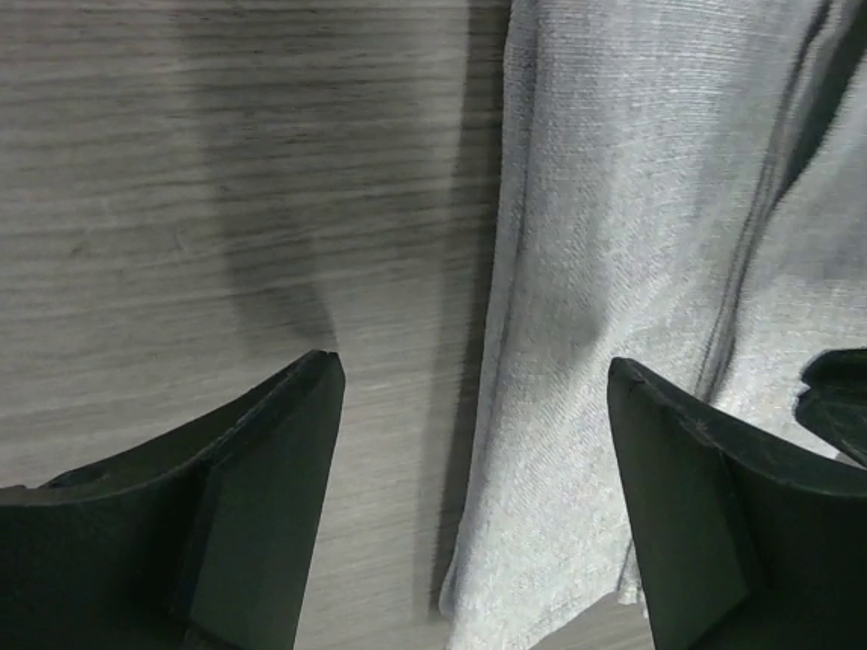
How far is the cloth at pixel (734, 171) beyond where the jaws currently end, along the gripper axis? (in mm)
45mm.
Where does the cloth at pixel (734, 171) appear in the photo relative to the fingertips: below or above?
Above.
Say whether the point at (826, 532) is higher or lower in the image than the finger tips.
Lower.
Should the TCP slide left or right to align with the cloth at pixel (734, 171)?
Right.
